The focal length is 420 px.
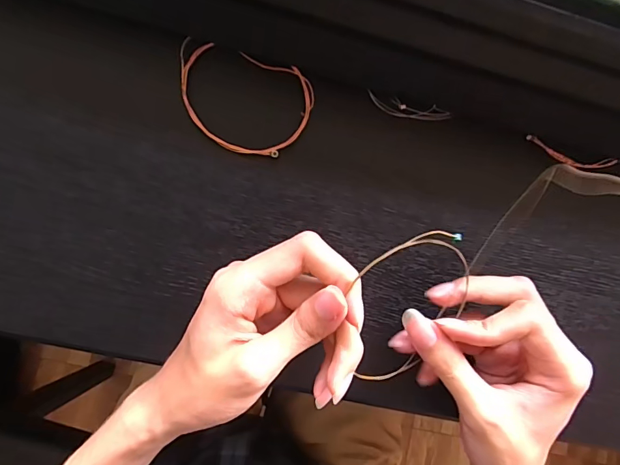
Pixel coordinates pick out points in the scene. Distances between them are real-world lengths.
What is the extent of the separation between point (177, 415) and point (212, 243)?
4.01 inches

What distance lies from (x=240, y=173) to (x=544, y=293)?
217mm

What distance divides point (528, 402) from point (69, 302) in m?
0.268

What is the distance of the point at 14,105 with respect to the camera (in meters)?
0.249

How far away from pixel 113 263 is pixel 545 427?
263 mm

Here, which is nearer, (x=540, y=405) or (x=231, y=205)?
(x=540, y=405)

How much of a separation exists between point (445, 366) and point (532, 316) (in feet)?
0.168

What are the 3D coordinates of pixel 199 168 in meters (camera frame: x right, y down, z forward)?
(-0.067, -0.037, 0.261)

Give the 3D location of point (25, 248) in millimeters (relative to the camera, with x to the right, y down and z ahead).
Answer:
(-166, 11, 252)

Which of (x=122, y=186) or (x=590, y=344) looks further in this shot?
(x=590, y=344)

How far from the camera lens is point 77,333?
0.825 ft

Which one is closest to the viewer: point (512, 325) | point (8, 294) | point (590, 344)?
point (512, 325)

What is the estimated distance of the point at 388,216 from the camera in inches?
10.66

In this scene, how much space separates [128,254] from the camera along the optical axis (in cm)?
25.7

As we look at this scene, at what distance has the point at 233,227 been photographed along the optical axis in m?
0.264

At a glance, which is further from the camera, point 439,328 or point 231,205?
point 231,205

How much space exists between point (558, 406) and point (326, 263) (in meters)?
0.147

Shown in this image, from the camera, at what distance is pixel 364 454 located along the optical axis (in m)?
0.421

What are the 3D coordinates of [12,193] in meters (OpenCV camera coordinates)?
(-0.172, -0.021, 0.251)

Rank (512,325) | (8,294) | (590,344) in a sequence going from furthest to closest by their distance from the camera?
1. (590,344)
2. (8,294)
3. (512,325)

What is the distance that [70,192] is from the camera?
253 mm

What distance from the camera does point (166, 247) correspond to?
261 millimetres

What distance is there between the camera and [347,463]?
1.379 feet
